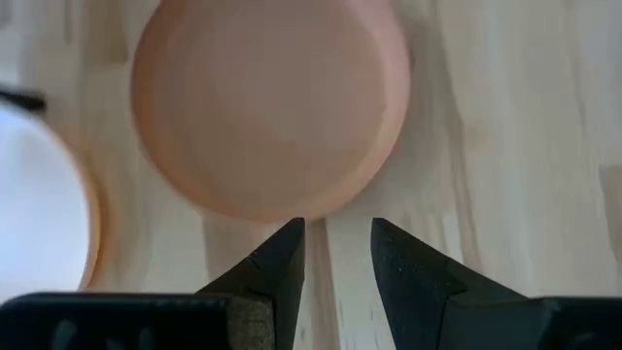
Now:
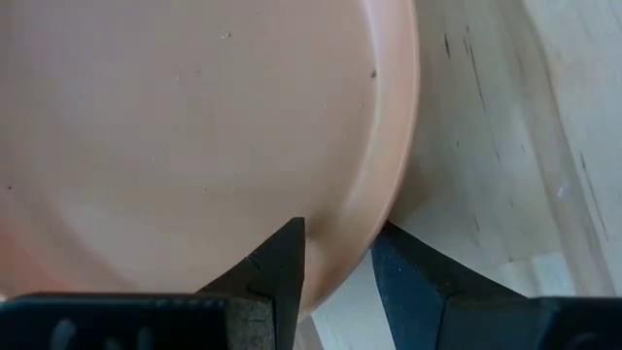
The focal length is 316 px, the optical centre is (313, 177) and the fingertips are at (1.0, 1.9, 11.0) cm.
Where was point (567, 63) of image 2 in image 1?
[472, 129]
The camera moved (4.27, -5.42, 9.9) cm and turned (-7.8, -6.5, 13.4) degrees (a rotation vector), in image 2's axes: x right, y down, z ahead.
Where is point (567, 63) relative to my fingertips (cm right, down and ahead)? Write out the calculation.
Match in image 1: (472, 129)
Lens distortion: small
With the camera's turn undone = (472, 129) rotated by (7.8, 6.5, -13.4) degrees = (504, 35)
Shift in x = 504 − 567 = -63 px
Pixels from centre = 504 − 313 = 191 px
Depth = (focal length × move right − pixels from centre × move ahead) ÷ shift = (316 × 4.27 − 191 × 9.9) ÷ (-63) = (1349.32 − 1890.9) ÷ (-63) = -541.58 ÷ (-63) = 8.6 cm
Right of the camera = (x − centre x) × depth ÷ focal length = (567 − 313) × 8.6 ÷ 316 = 6.9 cm
Down from the camera = (y − centre y) × depth ÷ focal length = (63 − 177) × 8.6 ÷ 316 = -3.1 cm
Offset = (right, down, depth) − fingertips = (6.9, -3.1, 8.6) − (1.0, 1.9, 11.0) = (5.9, -5.0, -2.4) cm
Is that point where the fingertips would close? no
